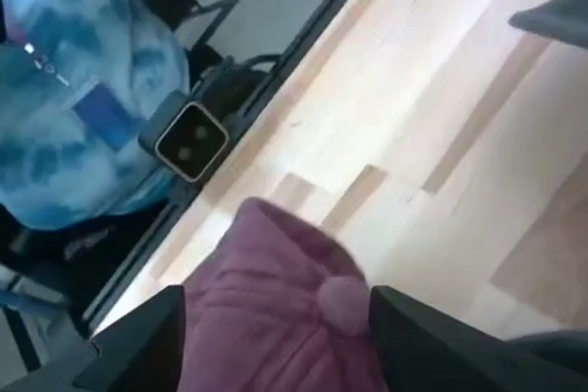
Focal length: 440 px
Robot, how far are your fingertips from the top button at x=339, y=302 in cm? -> 1.5 cm.
